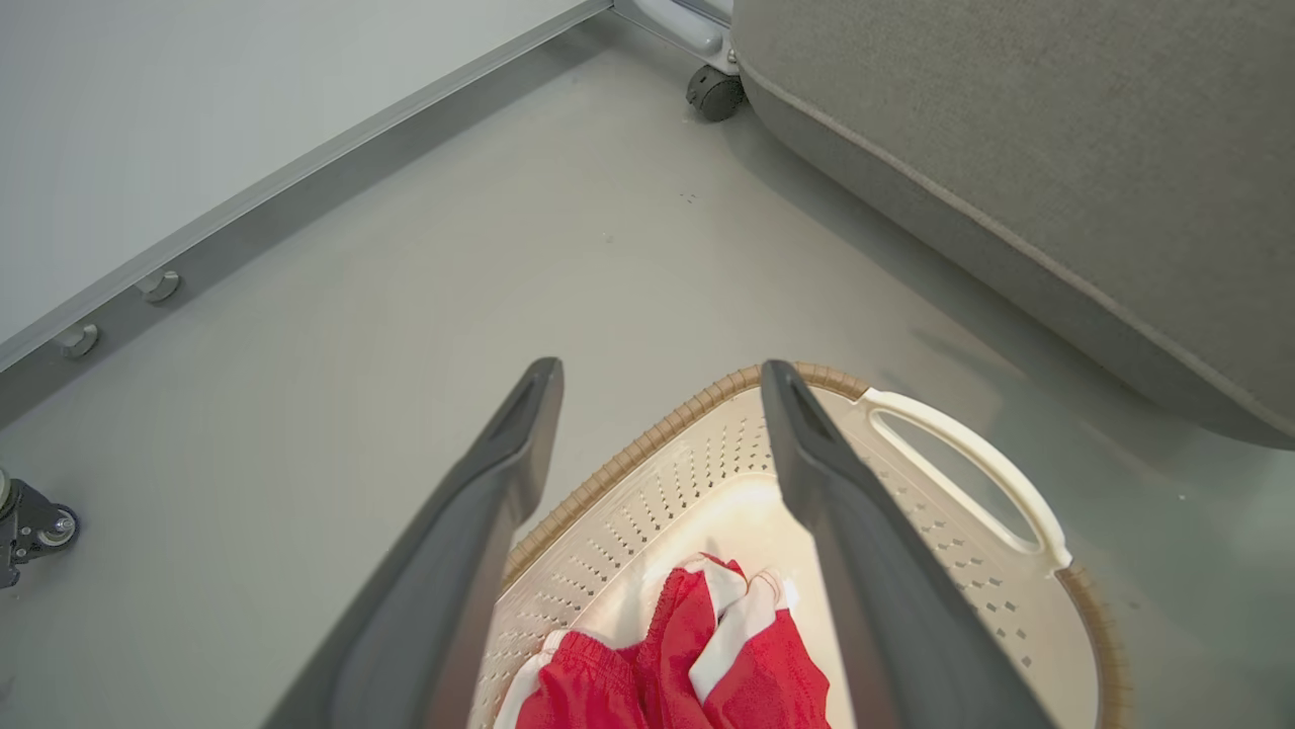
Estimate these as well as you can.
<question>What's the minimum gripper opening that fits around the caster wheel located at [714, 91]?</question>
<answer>About 6 centimeters.</answer>
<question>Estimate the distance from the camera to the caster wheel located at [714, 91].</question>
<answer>About 53 centimeters.</answer>
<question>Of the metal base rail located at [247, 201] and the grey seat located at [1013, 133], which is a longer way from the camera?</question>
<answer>The metal base rail.</answer>
